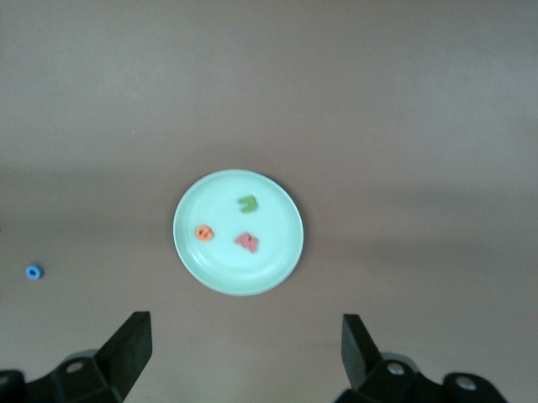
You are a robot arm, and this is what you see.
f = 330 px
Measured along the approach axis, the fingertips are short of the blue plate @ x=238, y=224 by 34.7 centimetres.
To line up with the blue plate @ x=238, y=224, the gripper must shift left.
